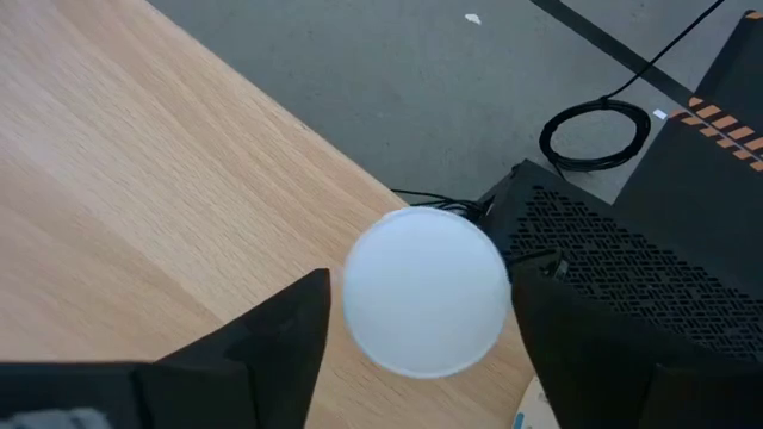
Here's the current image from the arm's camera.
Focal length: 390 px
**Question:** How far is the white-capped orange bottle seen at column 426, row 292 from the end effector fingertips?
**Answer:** 0.3 inches.

